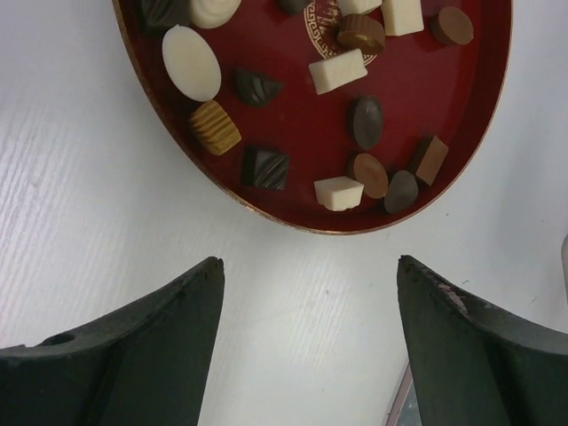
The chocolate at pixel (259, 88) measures 2.5 cm across.
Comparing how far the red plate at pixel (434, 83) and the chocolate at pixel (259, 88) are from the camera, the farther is the red plate.
